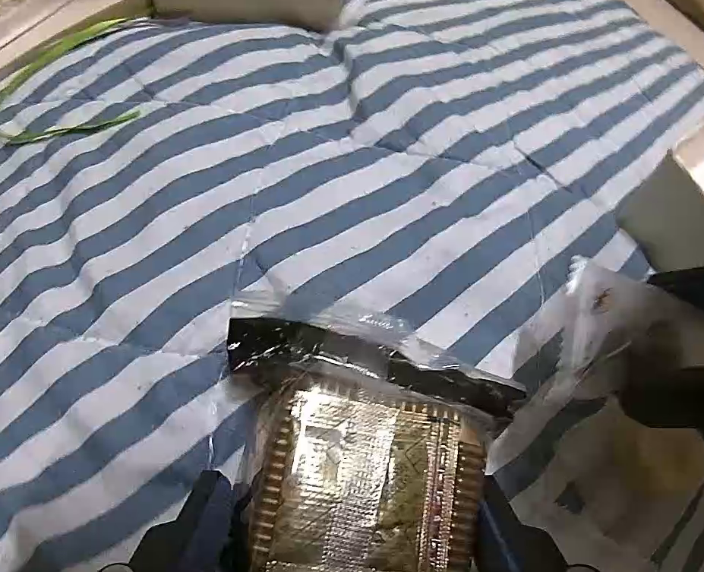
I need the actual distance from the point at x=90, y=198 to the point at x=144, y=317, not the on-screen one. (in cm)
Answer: That's roughly 5.4 centimeters.
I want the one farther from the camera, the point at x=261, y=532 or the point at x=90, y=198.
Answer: The more distant is the point at x=90, y=198.
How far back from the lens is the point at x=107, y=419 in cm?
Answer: 11.4 centimeters from the camera.
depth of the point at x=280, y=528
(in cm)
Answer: About 8.4 centimeters from the camera.
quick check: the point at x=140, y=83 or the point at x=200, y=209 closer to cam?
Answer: It's the point at x=200, y=209.
